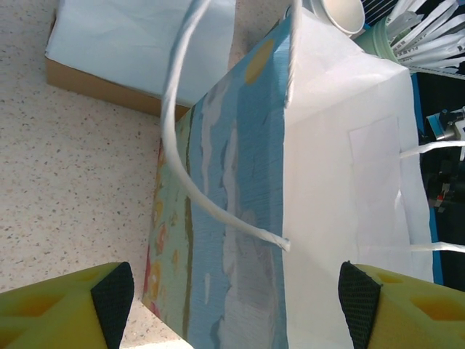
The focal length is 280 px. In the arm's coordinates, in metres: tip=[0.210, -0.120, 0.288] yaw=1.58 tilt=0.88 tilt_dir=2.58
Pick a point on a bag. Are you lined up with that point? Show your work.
Bag: at (294, 143)
Going straight down, the gripper lands at: (106, 251)
Error right in the image ≈ 0.156 m
Error up in the image ≈ 0.115 m
Image right, in the arm's axes = (cos(yaw), sin(yaw)) = (cos(1.58), sin(1.58)) = (-0.009, 1.000)
Image up, in the arm's axes = (-sin(yaw), cos(yaw)) = (-1.000, -0.009)
Move = error right × image right + error up × image up = 0.156 × (-0.009, 1.000) + 0.115 × (-1.000, -0.009) = (-0.116, 0.155) m
Target = tip + move = (0.210, -0.120) + (-0.116, 0.155) = (0.094, 0.035) m
Distance to move = √((-0.116)² + 0.155²) = 0.194 m
Lined up (within 0.02 m)? 0.194 ≥ 0.02, so no
